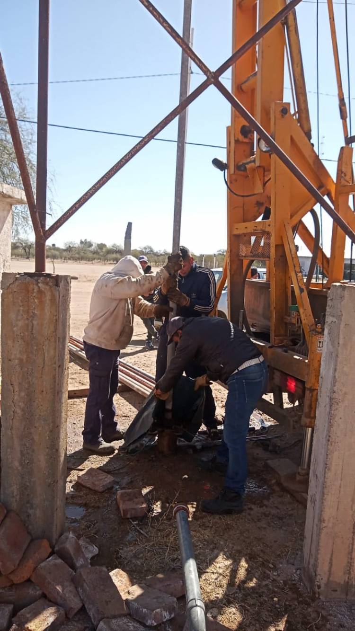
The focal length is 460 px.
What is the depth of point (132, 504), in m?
3.570
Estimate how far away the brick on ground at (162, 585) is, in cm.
271.9
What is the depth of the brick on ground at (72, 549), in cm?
278.3
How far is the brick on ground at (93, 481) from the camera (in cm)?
402.0
